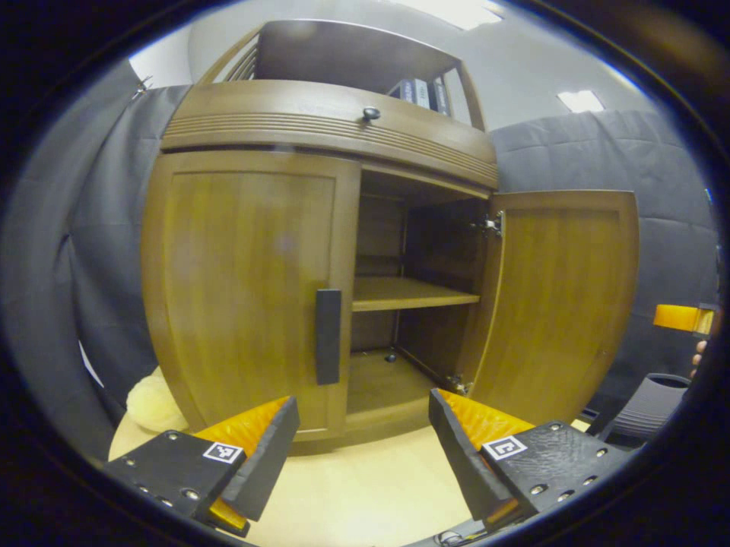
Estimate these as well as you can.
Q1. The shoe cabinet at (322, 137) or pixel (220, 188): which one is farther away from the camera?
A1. The shoe cabinet at (322, 137) is more distant.

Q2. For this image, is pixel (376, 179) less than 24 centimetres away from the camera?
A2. no

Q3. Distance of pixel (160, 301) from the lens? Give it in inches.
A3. Its depth is about 9.3 inches.

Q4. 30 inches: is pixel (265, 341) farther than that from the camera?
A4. no

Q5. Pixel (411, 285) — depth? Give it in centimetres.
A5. 57.7 centimetres, roughly.

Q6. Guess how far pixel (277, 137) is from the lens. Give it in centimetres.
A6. I'd say 26.3 centimetres.

